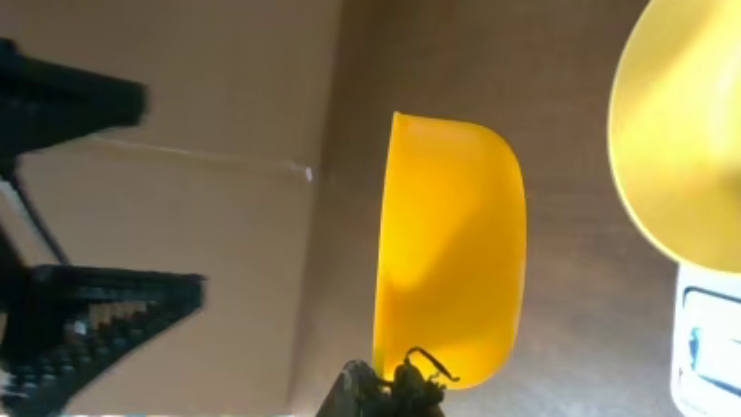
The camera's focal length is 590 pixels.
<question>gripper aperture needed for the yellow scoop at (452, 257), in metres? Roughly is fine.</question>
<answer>0.03 m</answer>
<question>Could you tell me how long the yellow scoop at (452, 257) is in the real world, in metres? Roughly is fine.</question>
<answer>0.05 m</answer>
